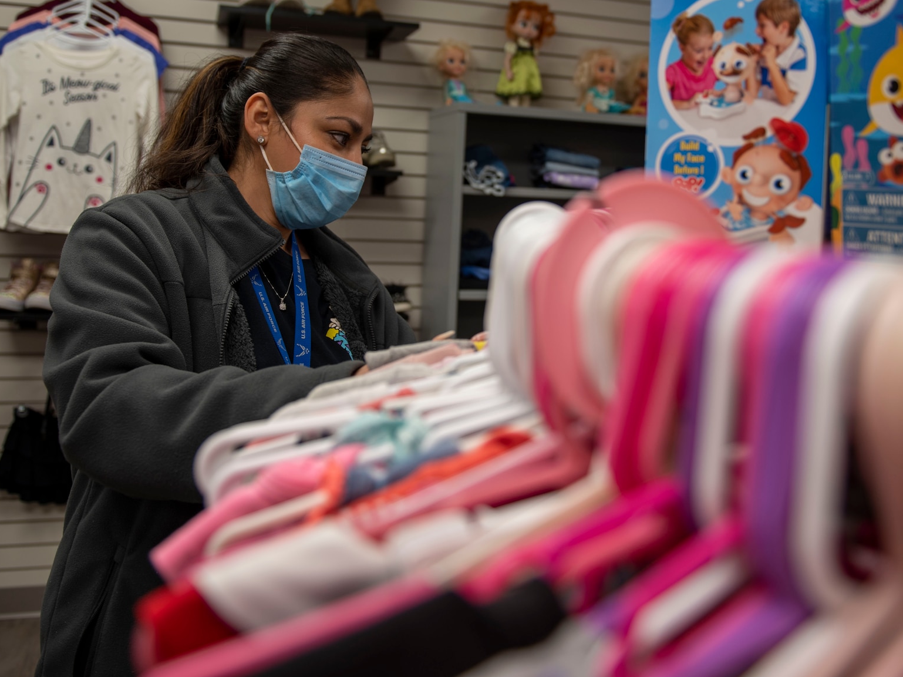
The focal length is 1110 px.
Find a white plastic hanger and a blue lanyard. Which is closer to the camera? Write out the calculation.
White plastic hanger: at (612, 293), depth ≈ 61.8 cm
Blue lanyard: at (298, 309), depth ≈ 142.7 cm
Comparison: 61.8 < 142.7
Answer: white plastic hanger
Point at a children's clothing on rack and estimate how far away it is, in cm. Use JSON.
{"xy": [63, 132], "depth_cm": 235.3}
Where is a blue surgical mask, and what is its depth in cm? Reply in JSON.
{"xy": [313, 187], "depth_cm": 148.0}
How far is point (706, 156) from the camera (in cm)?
88.0
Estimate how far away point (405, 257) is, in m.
2.806
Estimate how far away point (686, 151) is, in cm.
89.4
